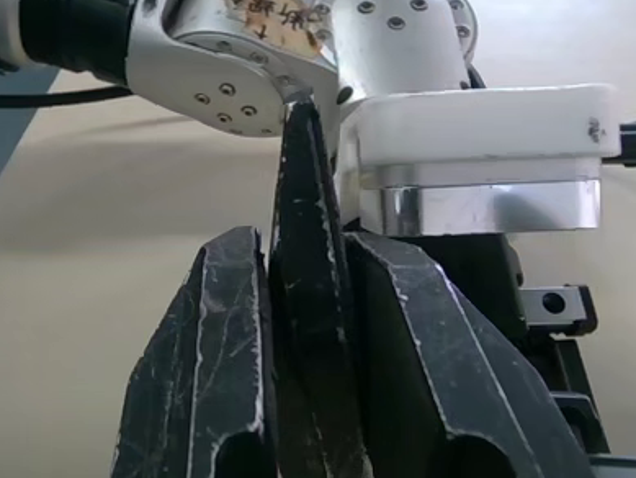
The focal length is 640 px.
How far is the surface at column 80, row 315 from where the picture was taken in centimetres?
It's about 23.0 cm away.

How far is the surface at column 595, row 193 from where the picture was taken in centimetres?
It's about 11.8 cm away.

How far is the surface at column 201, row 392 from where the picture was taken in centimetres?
It's about 6.2 cm away.

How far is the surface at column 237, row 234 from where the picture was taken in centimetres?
It's about 8.8 cm away.

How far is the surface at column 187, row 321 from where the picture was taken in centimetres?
It's about 7.0 cm away.

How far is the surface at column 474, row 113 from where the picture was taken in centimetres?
It's about 11.4 cm away.

